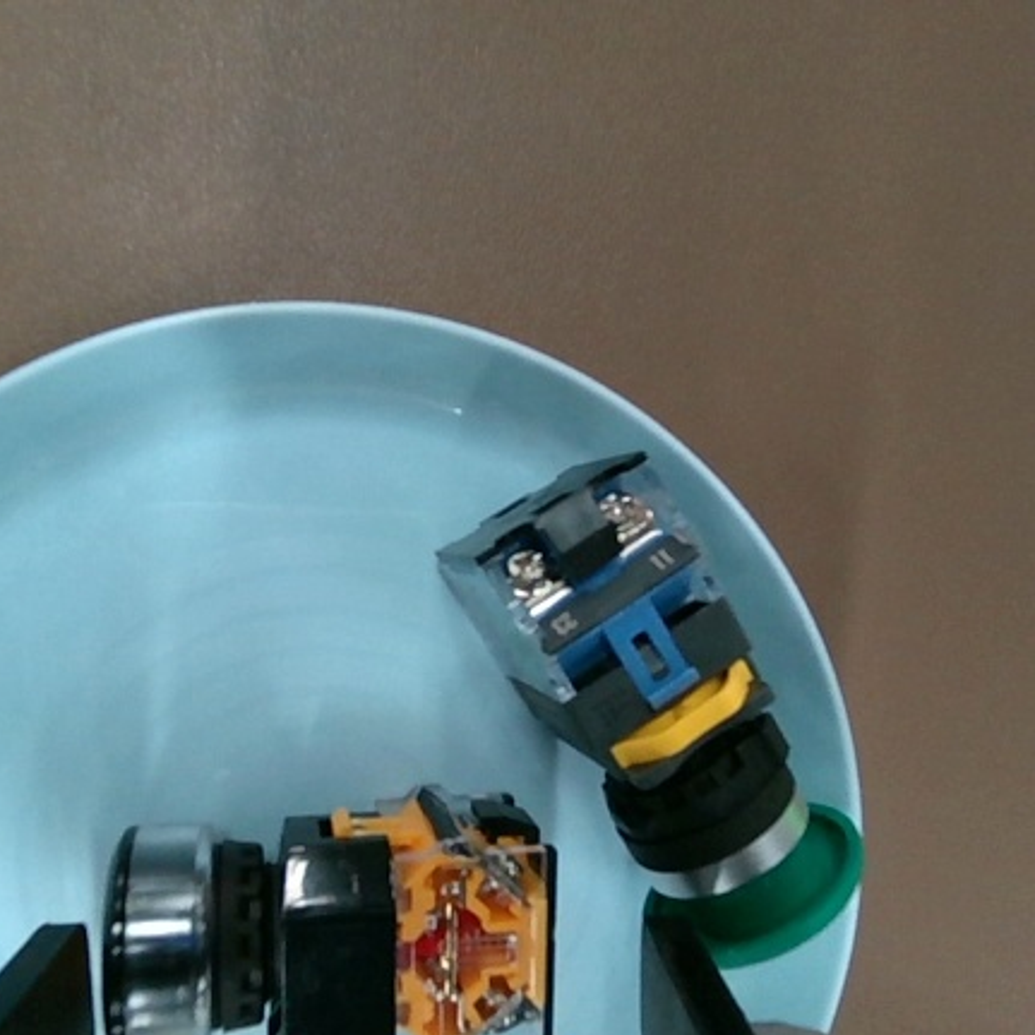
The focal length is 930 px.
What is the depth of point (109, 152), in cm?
15.5
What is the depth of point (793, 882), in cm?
14.6
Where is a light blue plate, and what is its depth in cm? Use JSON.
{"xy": [15, 625], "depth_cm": 15.5}
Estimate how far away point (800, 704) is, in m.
0.159
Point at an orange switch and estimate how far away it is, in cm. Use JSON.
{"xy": [375, 949], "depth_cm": 13.8}
